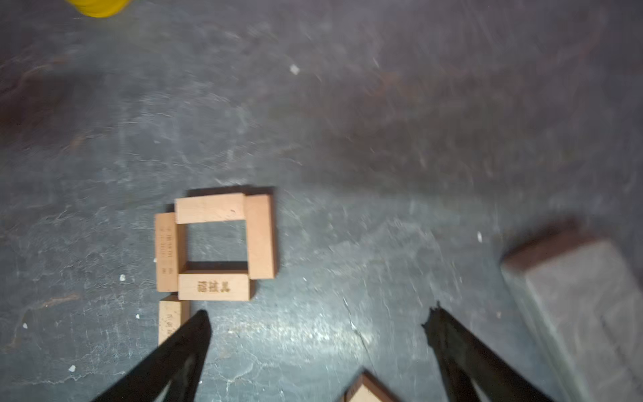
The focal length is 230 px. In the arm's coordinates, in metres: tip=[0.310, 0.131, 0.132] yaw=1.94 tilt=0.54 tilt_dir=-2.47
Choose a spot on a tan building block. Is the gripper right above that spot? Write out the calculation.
Tan building block: at (202, 285)
Where the gripper would land: (342, 261)
Gap right in the picture ≈ -0.138 m
Gap up in the picture ≈ -0.026 m
Picture right, in the arm's axes = (cos(yaw), sin(yaw)) = (cos(1.94), sin(1.94)) = (-0.361, 0.933)
Picture up, in the arm's axes = (-sin(yaw), cos(yaw)) = (-0.933, -0.361)
Move = gap right × picture right + gap up × picture up = -0.138 × (-0.361, 0.933) + (-0.026) × (-0.933, -0.361) = (0.074, -0.119) m
New position = tip + move = (0.310, 0.131) + (0.074, -0.119) = (0.384, 0.012) m
Distance to move = √(0.074² + (-0.119)²) = 0.140 m
Lined up (within 0.02 m)? 0.140 ≥ 0.02, so no
